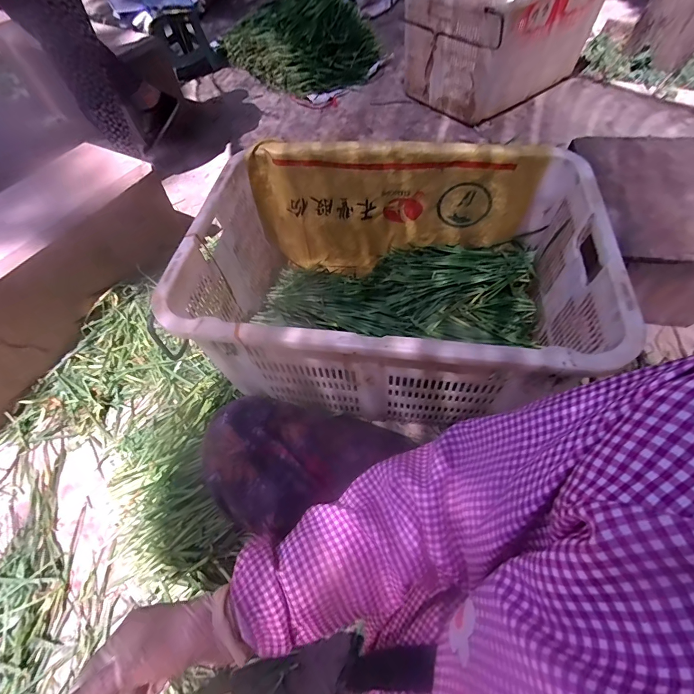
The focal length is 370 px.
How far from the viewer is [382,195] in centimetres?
79.3

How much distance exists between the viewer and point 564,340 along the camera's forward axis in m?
0.67

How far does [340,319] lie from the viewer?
84.8 centimetres

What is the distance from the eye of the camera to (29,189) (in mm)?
854

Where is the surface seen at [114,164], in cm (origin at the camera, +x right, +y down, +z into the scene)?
(-55.2, -43.2, 86.4)

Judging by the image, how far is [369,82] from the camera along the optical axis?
1.59m

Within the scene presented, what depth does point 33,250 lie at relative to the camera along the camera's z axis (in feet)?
2.50

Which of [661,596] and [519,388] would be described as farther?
[519,388]

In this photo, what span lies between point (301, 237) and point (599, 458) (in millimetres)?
857

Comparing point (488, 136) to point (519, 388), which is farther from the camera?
point (488, 136)

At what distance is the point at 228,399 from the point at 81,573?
40.2cm

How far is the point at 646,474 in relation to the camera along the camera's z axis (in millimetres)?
143

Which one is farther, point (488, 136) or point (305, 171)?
point (488, 136)

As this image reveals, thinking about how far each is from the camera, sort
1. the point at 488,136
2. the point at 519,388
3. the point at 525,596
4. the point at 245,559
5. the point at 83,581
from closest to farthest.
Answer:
the point at 525,596, the point at 245,559, the point at 519,388, the point at 83,581, the point at 488,136

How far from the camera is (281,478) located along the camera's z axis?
383 millimetres

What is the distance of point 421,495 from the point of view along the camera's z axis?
31.2 cm

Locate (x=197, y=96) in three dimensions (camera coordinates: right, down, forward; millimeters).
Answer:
(-698, -1169, 1698)

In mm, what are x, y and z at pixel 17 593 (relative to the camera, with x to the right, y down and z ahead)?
(-593, 442, 664)

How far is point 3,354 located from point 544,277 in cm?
121.0

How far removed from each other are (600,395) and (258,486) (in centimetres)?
31.1

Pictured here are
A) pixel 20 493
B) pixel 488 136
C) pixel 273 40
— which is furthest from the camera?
pixel 273 40

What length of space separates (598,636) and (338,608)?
221 mm

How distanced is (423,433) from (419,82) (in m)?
1.32
